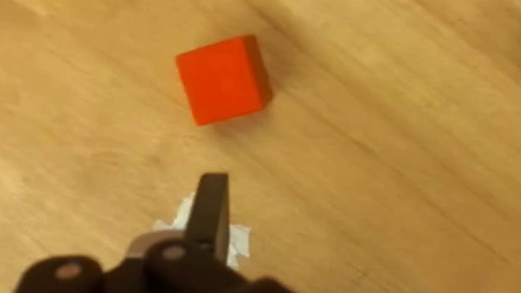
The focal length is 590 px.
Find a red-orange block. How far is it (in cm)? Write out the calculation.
Position in the image: (221, 80)
Opposite edges: (213, 43), (236, 117)
Span in pixels = sqrt((236 - 213)^2 + (117 - 43)^2) = 77 px
Physical span ≈ 3.3 cm
Distance from the camera = focal length * physical span / span in pixels = 590 * 3.3 / 77 = 25.3 cm
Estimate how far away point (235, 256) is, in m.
0.300
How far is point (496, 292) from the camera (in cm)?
28.3
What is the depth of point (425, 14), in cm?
26.3
